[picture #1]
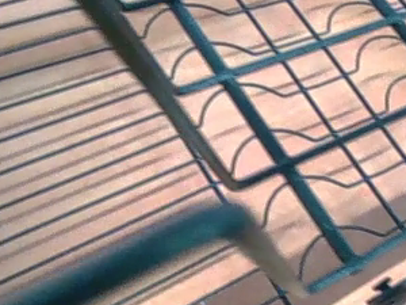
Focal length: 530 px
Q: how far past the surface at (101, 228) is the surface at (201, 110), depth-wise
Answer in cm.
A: 5.0cm more distance.
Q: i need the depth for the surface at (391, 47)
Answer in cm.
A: 41.3cm, roughly.
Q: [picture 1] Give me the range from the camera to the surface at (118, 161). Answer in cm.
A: 31.7cm or so.
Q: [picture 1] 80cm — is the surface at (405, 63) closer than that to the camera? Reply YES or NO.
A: YES
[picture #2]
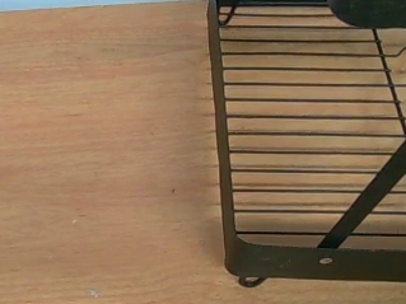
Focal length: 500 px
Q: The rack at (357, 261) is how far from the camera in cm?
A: The depth is 33.3cm.
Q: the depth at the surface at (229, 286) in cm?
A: It's roughly 36.2cm from the lens.
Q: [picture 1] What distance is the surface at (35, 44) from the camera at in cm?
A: About 34.7cm from the camera.
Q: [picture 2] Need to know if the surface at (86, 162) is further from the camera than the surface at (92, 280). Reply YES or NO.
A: YES
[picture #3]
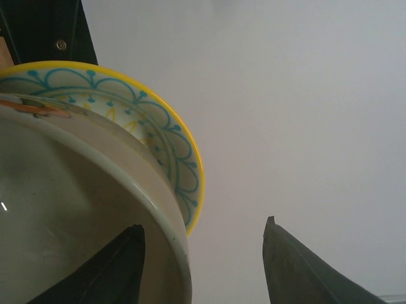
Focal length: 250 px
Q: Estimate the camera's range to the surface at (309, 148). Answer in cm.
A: 30.2cm, roughly.
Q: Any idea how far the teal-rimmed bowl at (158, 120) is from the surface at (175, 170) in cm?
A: About 3.2cm, straight-line.
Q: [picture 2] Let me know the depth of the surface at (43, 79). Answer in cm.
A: I'd say 45.5cm.
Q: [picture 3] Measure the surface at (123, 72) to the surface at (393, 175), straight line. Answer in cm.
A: I'd say 35.6cm.
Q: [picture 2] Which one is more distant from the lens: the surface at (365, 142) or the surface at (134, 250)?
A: The surface at (365, 142) is deeper.
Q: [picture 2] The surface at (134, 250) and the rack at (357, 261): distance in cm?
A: About 15.4cm.
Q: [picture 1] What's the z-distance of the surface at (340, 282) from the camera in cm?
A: Somewhere near 30.5cm.
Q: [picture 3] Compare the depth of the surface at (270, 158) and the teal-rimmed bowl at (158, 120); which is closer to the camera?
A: It's the teal-rimmed bowl at (158, 120).
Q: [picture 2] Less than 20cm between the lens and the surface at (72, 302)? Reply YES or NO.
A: NO
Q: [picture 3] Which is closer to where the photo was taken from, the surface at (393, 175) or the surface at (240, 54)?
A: The surface at (240, 54) is closer to the camera.
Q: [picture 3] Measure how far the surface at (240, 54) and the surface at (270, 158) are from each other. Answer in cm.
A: approx 13.2cm
